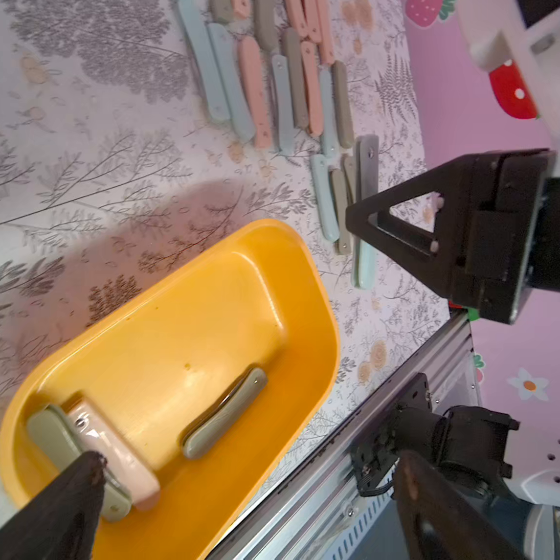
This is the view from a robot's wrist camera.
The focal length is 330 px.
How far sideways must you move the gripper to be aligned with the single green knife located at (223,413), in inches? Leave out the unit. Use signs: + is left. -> +1.2
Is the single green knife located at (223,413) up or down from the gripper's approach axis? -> down
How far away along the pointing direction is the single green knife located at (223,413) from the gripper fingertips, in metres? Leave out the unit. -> 0.151
